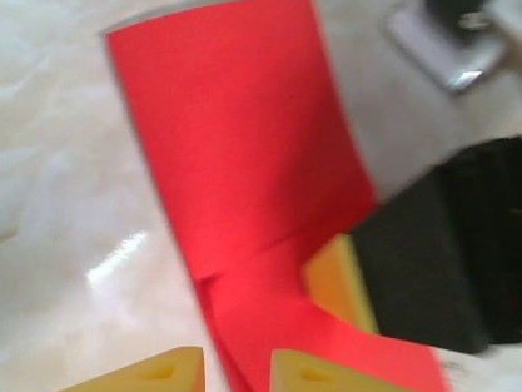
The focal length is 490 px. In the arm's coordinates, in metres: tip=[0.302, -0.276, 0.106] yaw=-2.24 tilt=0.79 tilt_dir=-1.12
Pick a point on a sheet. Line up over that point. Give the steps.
Sheet: at (232, 127)
Spot straight below the gripper: (134, 343)
Gap right in the image ≈ 0.035 m
Gap up in the image ≈ 0.086 m
Image right, in the arm's axes = (cos(yaw), sin(yaw)) = (cos(-2.24), sin(-2.24)) = (-0.620, -0.784)
Image up, in the arm's axes = (-sin(yaw), cos(yaw)) = (0.784, -0.620)
Move = gap right × image right + gap up × image up = 0.035 × (-0.620, -0.784) + 0.086 × (0.784, -0.620) = (0.046, -0.081) m
New position = tip + move = (0.302, -0.276) + (0.046, -0.081) = (0.348, -0.357) m
Length of the move = √(0.046² + (-0.081)²) = 0.093 m
Lined up before the move (within 0.02 m)? 0.093 ≥ 0.02, so no
